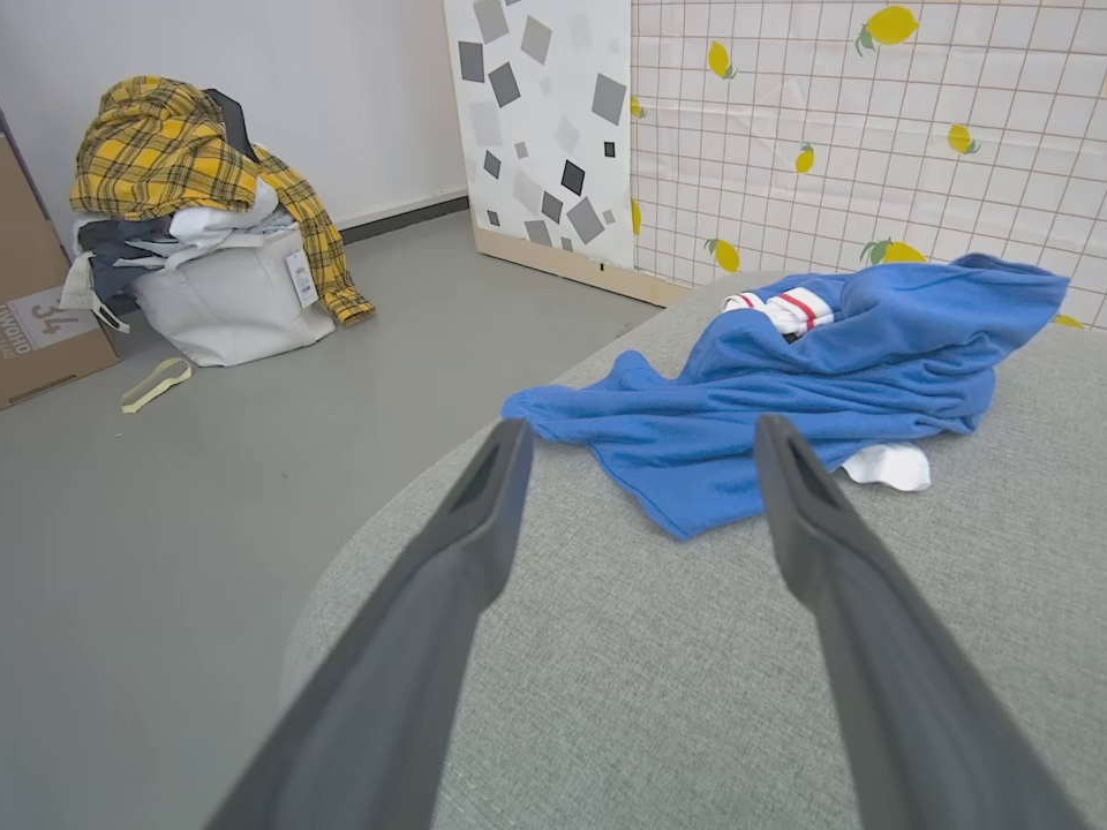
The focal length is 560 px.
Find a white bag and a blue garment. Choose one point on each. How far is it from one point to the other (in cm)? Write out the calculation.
White bag: pixel (220, 303), depth ≈ 110.4 cm
Blue garment: pixel (881, 378), depth ≈ 28.1 cm
Difference in the image plane ≈ 94.5 cm
Depth difference = 110.4 − 28.1 = 82.3 cm
Straight-line distance = √(difference in the image plane² + depth difference²) = √(94.5² + 82.3²) = 125.3 cm
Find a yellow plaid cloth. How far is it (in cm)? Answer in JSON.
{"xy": [158, 165], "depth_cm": 95.3}
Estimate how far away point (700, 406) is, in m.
0.299
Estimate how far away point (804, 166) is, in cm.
97.1
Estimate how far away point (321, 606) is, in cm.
28.2
